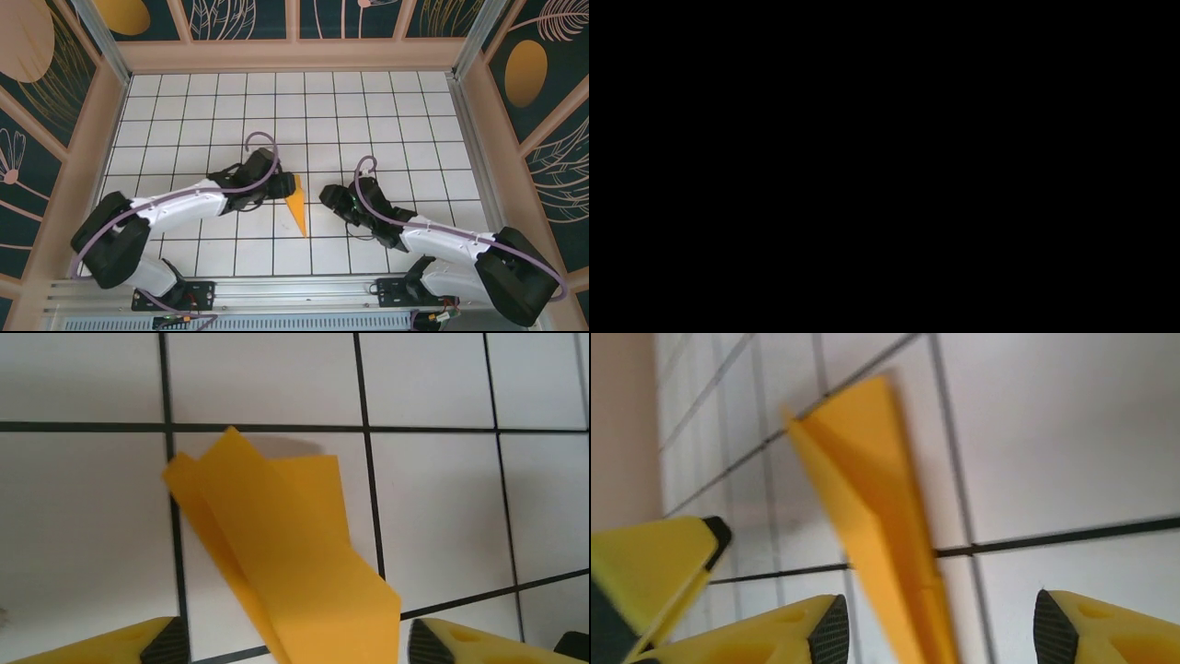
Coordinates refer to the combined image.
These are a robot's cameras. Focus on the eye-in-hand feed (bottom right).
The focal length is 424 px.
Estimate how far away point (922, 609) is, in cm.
18.5
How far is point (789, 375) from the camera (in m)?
0.298
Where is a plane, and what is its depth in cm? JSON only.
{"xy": [874, 508], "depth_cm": 21.1}
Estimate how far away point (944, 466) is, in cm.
18.1
